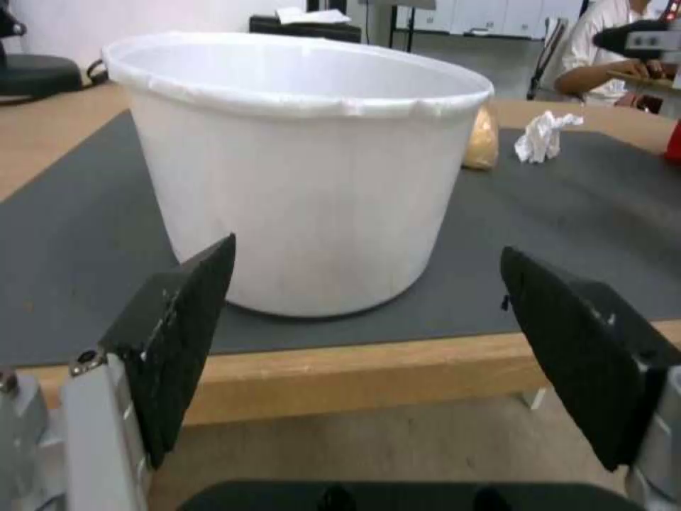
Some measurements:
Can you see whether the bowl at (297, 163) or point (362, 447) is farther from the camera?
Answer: point (362, 447)
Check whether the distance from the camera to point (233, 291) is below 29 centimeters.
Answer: yes
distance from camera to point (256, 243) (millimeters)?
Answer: approximately 179 millimeters
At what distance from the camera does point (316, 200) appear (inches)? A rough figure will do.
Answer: approximately 7 inches
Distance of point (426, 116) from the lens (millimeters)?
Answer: approximately 159 millimeters
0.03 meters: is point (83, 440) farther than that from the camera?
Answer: yes
